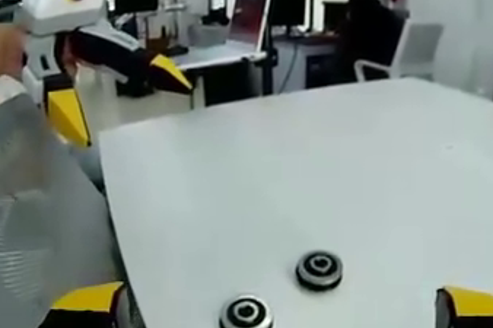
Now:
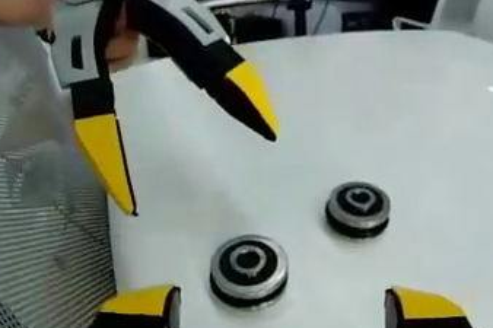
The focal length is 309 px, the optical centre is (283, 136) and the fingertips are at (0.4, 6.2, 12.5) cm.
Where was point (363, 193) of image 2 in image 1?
[323, 259]
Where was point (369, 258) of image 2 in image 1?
[329, 306]
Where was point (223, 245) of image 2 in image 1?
[228, 301]
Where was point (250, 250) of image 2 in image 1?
[247, 304]
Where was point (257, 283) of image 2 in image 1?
[253, 326]
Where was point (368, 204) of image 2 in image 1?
[326, 268]
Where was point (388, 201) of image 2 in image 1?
[341, 264]
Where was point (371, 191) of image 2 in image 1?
[328, 258]
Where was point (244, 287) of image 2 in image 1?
out of view
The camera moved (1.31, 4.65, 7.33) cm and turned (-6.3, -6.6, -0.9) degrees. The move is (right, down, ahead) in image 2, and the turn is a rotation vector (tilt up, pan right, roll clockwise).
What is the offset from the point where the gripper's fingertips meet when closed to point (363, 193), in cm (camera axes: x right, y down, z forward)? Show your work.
Match in image 1: (323, 259)
Lens distortion: too large to triangulate
Estimated depth ≈ 20.1 cm
Right of the camera ≈ 5.4 cm
Down from the camera ≈ 3.8 cm
Offset = (right, down, depth) - fingertips = (5.4, 3.8, 20.1) - (0.4, 6.2, 12.5) = (5.0, -2.4, 7.6) cm
Is that point where the fingertips would close? no
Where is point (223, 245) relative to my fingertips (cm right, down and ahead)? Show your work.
Match in image 1: (228, 301)
Lens distortion: too large to triangulate
Estimated depth ≈ 16.5 cm
Right of the camera ≈ -3.4 cm
Down from the camera ≈ 6.2 cm
Offset = (right, down, depth) - fingertips = (-3.4, 6.2, 16.5) - (0.4, 6.2, 12.5) = (-3.8, 0.0, 4.0) cm
Is that point where the fingertips would close? no
